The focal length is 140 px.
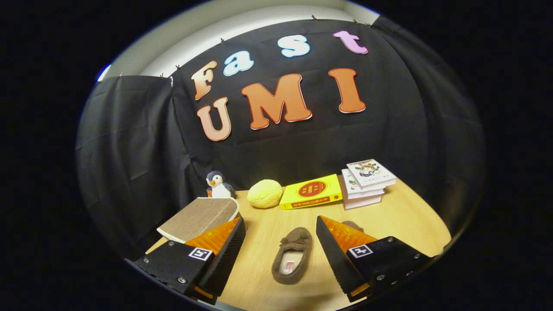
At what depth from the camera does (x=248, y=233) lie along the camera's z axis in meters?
0.45

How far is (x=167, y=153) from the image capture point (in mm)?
854

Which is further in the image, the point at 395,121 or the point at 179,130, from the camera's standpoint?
the point at 179,130

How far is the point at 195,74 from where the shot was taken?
29.90 inches

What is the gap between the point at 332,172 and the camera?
78.3cm

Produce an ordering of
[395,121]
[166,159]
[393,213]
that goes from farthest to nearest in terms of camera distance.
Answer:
[166,159]
[395,121]
[393,213]

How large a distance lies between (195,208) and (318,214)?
46.5cm

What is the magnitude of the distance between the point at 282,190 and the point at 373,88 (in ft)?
2.69

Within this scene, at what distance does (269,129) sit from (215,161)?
0.49 metres

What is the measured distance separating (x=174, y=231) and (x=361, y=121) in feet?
3.23

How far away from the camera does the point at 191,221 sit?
0.34 meters

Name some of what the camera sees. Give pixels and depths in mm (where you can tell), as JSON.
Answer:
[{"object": "brown slipper", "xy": [292, 255], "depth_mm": 309}, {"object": "closed storage box", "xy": [198, 218], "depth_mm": 355}, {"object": "counter", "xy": [402, 220]}]

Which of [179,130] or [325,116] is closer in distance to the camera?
[325,116]

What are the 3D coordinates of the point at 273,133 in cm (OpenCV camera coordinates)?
(-4.1, -18.1, 79.4)

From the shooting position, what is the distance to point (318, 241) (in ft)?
1.18

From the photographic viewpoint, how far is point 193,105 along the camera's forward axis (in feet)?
2.80

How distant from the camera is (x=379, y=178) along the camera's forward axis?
0.46 m

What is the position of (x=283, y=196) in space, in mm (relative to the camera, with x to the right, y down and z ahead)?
(12, 183, 620)
